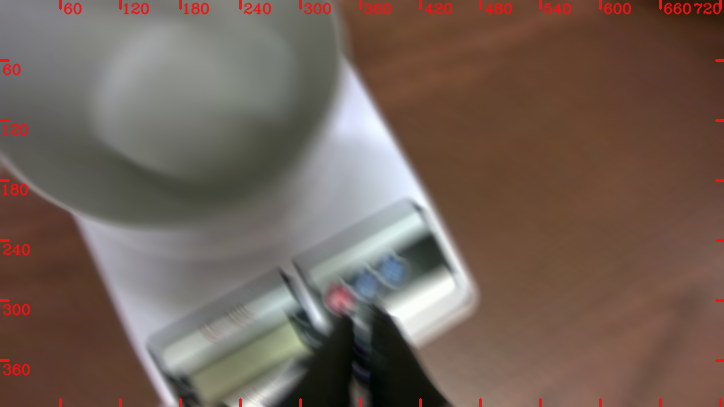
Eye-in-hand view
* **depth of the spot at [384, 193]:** 7.3 inches
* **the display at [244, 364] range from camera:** 6.6 inches
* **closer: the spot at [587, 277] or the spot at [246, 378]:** the spot at [246, 378]
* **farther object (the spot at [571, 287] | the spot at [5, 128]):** the spot at [571, 287]
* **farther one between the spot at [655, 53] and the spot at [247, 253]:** the spot at [655, 53]
